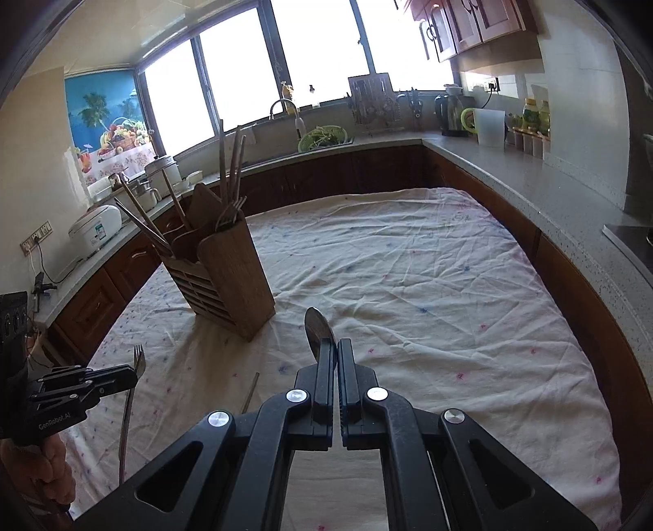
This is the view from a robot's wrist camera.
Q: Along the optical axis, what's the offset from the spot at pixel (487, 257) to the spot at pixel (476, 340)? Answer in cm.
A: -9.3
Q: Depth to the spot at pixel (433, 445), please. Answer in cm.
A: 6.1
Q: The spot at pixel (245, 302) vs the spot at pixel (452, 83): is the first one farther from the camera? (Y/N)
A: N.
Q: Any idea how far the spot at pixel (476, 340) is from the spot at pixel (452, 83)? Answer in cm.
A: 198.7
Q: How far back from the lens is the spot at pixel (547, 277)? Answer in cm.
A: 31.1
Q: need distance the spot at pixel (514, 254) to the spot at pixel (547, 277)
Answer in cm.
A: 9.8
